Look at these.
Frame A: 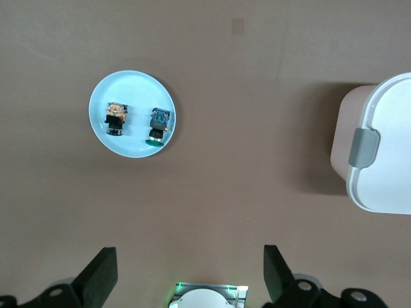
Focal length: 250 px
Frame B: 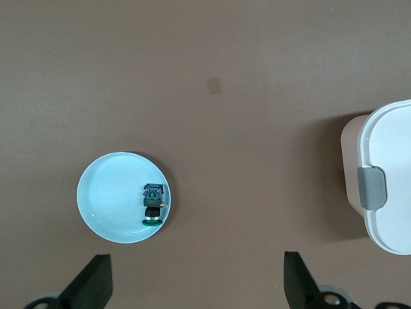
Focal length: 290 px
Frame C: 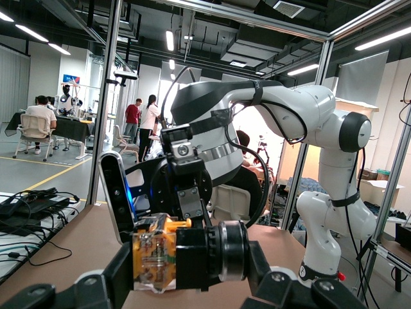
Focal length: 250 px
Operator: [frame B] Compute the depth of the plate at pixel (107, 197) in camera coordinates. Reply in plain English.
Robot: About 59.5 centimetres.
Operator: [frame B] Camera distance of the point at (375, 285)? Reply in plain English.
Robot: 59.9 centimetres from the camera.
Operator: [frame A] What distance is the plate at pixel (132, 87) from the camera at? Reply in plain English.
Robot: 52.2 centimetres.
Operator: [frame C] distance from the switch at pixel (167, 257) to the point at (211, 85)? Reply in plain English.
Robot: The distance is about 36.0 centimetres.
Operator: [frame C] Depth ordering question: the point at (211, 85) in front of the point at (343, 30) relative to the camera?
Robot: yes
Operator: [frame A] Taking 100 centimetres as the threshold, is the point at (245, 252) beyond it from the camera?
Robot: no
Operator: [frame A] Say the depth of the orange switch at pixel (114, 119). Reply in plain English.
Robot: Close to 51.4 centimetres.
